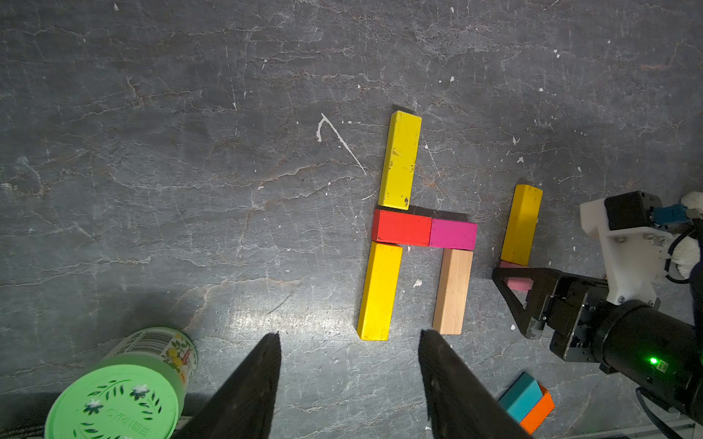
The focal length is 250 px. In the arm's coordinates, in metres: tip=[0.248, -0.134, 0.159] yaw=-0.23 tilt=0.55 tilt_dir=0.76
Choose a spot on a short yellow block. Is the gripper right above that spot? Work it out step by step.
Short yellow block: pixel (528, 195)
Spot straight below the gripper: (302, 266)
Error right in the image: about 0.266 m
Error up in the image: about 0.062 m
Image right, in the arm's axes = (cos(yaw), sin(yaw)) = (cos(-0.23), sin(-0.23)) = (0.974, -0.228)
Image up, in the arm's axes = (-sin(yaw), cos(yaw)) = (0.228, 0.974)
Move = error right * image right + error up * image up = 0.266 * (0.974, -0.228) + 0.062 * (0.228, 0.974) = (0.273, 0.000) m
Goal = tip + move = (0.248, -0.134) + (0.273, 0.000) = (0.521, -0.134) m
Length of the move = sqrt(0.273^2 + 0.000^2) = 0.273 m
Lined up (within 0.02 m)? 0.273 >= 0.02, so no
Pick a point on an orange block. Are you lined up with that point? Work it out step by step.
Orange block: pixel (543, 409)
Spot straight below the gripper: (302, 266)
Error right in the image: about 0.305 m
Error up in the image: about -0.197 m
Image right, in the arm's axes = (cos(yaw), sin(yaw)) = (cos(-0.23), sin(-0.23)) = (0.974, -0.228)
Image up, in the arm's axes = (-sin(yaw), cos(yaw)) = (0.228, 0.974)
Move = error right * image right + error up * image up = 0.305 * (0.974, -0.228) + (-0.197) * (0.228, 0.974) = (0.252, -0.261) m
Goal = tip + move = (0.248, -0.134) + (0.252, -0.261) = (0.500, -0.395) m
Length of the move = sqrt(0.252^2 + (-0.261)^2) = 0.363 m
Lined up (within 0.02 m)? 0.363 >= 0.02, so no
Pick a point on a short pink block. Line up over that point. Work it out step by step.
Short pink block: pixel (452, 233)
Spot straight below the gripper: (302, 266)
Error right in the image: about 0.157 m
Error up in the image: about 0.023 m
Image right, in the arm's axes = (cos(yaw), sin(yaw)) = (cos(-0.23), sin(-0.23)) = (0.974, -0.228)
Image up, in the arm's axes = (-sin(yaw), cos(yaw)) = (0.228, 0.974)
Move = error right * image right + error up * image up = 0.157 * (0.974, -0.228) + 0.023 * (0.228, 0.974) = (0.158, -0.013) m
Goal = tip + move = (0.248, -0.134) + (0.158, -0.013) = (0.406, -0.147) m
Length of the move = sqrt(0.158^2 + (-0.013)^2) = 0.159 m
Already lined up (within 0.02 m)? 0.159 >= 0.02, so no
